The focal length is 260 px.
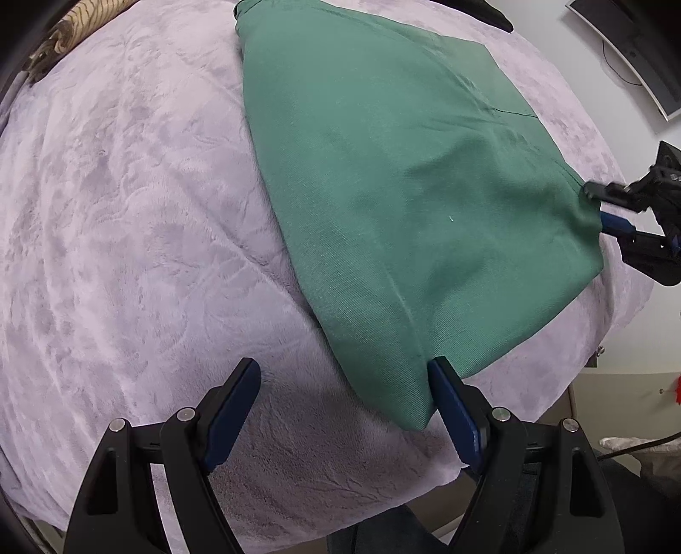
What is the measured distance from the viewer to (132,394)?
101mm

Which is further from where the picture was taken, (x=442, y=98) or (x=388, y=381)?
(x=442, y=98)

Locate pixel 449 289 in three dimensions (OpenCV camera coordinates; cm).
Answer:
(5.5, 0.0, 12.7)

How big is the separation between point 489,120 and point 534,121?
80 millimetres

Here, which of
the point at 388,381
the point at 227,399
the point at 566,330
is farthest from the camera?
the point at 566,330

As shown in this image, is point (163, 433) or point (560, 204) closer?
point (163, 433)

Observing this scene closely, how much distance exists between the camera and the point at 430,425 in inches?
5.35

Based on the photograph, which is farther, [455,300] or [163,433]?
[455,300]

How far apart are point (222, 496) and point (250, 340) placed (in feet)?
0.32

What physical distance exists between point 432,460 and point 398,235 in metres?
0.14

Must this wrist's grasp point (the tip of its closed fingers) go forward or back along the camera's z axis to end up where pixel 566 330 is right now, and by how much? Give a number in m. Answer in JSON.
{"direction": "forward", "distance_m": 0.038}

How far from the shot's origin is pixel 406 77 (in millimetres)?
131

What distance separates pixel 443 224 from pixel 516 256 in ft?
0.19

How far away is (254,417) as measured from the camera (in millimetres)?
115

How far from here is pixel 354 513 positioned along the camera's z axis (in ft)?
0.40

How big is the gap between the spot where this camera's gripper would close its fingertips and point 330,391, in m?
0.02

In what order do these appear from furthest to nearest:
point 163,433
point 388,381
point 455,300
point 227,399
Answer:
1. point 455,300
2. point 388,381
3. point 227,399
4. point 163,433

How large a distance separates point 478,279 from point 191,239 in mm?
159

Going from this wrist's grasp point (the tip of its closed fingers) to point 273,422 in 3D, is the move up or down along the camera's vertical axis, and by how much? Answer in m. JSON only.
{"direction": "down", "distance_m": 0.031}

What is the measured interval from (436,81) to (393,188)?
0.363ft

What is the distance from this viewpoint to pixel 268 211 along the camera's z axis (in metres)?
0.14

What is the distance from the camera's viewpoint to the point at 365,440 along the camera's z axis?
0.414ft

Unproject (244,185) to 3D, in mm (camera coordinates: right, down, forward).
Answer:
(-58, -62, 139)

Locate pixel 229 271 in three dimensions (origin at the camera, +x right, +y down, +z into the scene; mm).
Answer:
(-59, -10, 127)

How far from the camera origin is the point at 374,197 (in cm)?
11.3

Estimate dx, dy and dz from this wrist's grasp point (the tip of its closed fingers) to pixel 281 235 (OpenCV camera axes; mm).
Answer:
(-33, -64, 6)

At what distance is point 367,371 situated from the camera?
11.0 cm
